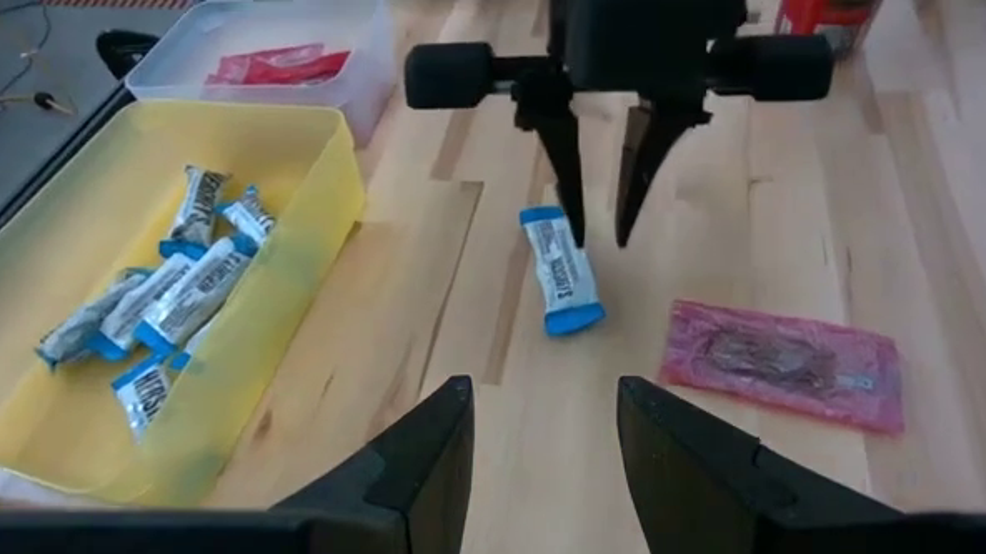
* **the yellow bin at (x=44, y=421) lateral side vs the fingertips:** left
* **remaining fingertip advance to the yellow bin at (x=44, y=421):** 17.9 centimetres
